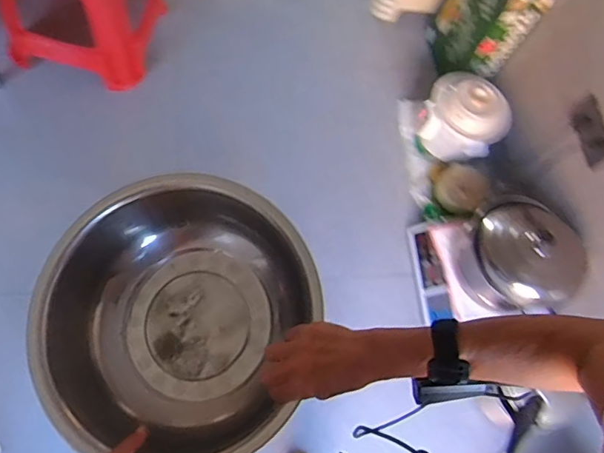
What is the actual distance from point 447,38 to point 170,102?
1.031 m

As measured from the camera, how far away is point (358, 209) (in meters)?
1.628

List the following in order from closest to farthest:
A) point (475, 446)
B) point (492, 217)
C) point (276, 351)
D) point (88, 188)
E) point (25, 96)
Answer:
point (276, 351), point (475, 446), point (492, 217), point (25, 96), point (88, 188)

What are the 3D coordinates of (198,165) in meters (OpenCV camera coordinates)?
(-0.388, -0.229, 1.934)

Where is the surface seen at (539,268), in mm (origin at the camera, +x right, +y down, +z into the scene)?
(559, 99, 1229)

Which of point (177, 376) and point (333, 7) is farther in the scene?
point (333, 7)

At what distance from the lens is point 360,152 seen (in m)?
1.697

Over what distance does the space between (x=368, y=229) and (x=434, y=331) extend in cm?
110.2

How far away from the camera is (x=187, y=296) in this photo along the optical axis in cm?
65.7

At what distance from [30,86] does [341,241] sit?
3.743 ft

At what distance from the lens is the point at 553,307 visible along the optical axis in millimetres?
1230

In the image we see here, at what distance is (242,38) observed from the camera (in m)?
2.046

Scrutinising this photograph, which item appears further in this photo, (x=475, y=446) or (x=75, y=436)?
(x=475, y=446)

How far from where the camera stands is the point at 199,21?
7.013ft

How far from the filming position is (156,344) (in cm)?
64.4

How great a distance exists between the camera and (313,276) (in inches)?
21.78

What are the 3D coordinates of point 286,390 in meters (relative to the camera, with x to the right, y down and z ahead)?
(-0.015, 0.161, 0.510)

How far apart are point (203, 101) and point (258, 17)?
418 millimetres

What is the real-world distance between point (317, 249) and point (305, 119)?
0.549 m

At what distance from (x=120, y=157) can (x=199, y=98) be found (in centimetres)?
38.1

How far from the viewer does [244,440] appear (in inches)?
20.85

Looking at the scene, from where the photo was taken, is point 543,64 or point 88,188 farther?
point 88,188

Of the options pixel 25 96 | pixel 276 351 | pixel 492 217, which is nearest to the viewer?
pixel 276 351
